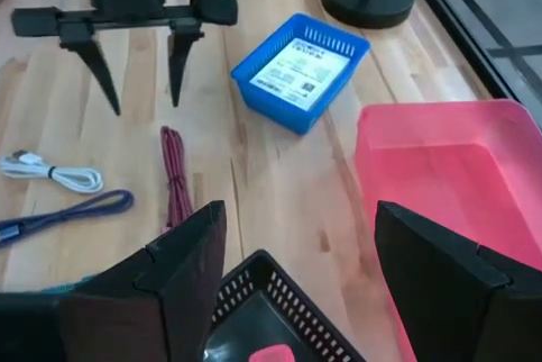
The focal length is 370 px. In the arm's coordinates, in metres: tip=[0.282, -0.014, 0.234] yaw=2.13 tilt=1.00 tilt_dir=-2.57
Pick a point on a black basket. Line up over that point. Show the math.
Black basket: at (266, 315)
Going straight down, the gripper lands at: (291, 355)
Gap right in the image ≈ -0.022 m
Gap up in the image ≈ 0.031 m
Image right, in the arm's axes = (cos(yaw), sin(yaw)) = (cos(2.13), sin(2.13)) = (-0.531, 0.848)
Image up, in the arm's axes = (-sin(yaw), cos(yaw)) = (-0.848, -0.531)
Move = gap right × image right + gap up × image up = -0.022 × (-0.531, 0.848) + 0.031 × (-0.848, -0.531) = (-0.015, -0.035) m
Goal = tip + move = (0.282, -0.014) + (-0.015, -0.035) = (0.267, -0.049) m
Distance to move = √((-0.015)² + (-0.035)²) = 0.038 m
Lined up before moving (within 0.02 m)? 0.038 ≥ 0.02, so no
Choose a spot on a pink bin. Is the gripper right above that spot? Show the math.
Pink bin: at (456, 159)
Going straight down, the gripper lands at: (291, 355)
Gap right in the image ≈ 0.200 m
Gap up in the image ≈ 0.207 m
Image right, in the arm's axes = (cos(yaw), sin(yaw)) = (cos(2.13), sin(2.13)) = (-0.531, 0.848)
Image up, in the arm's axes = (-sin(yaw), cos(yaw)) = (-0.848, -0.531)
Move = gap right × image right + gap up × image up = 0.200 × (-0.531, 0.848) + 0.207 × (-0.848, -0.531) = (-0.282, 0.060) m
Goal = tip + move = (0.282, -0.014) + (-0.282, 0.060) = (0.000, 0.046) m
Distance to move = √((-0.282)² + 0.060²) = 0.288 m
Lined up (within 0.02 m)? 0.288 ≥ 0.02, so no
